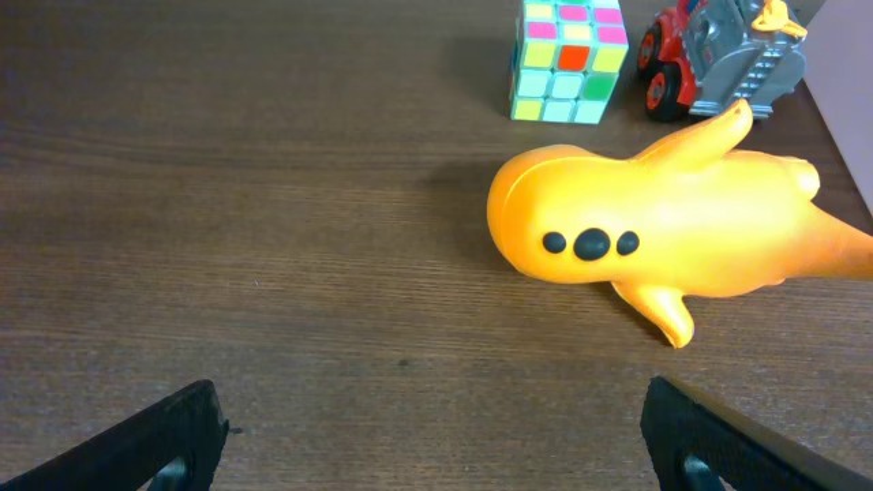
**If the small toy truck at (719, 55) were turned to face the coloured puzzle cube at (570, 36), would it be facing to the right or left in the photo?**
Left.

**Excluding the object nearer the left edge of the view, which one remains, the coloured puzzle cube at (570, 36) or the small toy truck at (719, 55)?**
The small toy truck.

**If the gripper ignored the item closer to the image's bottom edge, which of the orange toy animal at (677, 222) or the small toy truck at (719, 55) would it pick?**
The small toy truck.

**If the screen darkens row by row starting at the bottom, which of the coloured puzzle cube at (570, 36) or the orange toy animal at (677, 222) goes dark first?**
The orange toy animal.

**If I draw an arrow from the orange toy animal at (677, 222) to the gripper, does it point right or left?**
Left.

